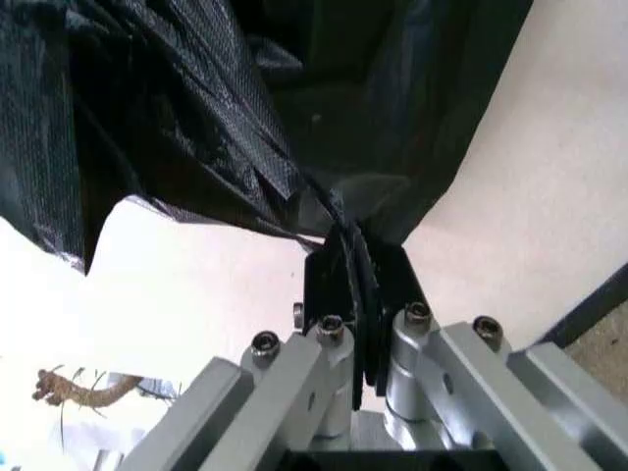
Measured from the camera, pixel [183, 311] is 47.4 cm away.
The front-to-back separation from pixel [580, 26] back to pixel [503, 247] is 14.7 cm.
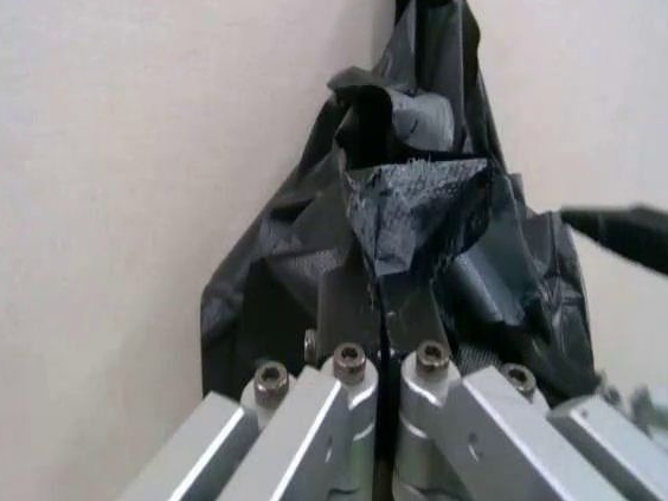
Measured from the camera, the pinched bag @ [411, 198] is 11.6 cm away.
